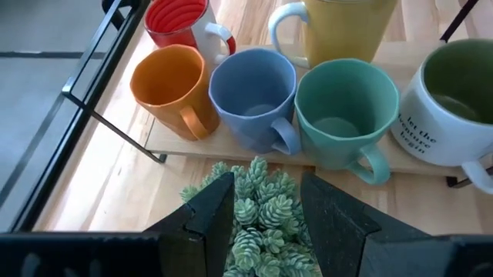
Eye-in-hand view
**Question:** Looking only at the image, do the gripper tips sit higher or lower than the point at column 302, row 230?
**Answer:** In the image, the gripper tips appear higher than the point at column 302, row 230.

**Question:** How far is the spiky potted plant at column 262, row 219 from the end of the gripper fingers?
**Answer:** The Euclidean distance from the gripper fingertips to the spiky potted plant at column 262, row 219 is 9.7 centimeters.

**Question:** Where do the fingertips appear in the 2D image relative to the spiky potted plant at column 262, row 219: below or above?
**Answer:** In the 2D image, the fingertips are above the spiky potted plant at column 262, row 219.

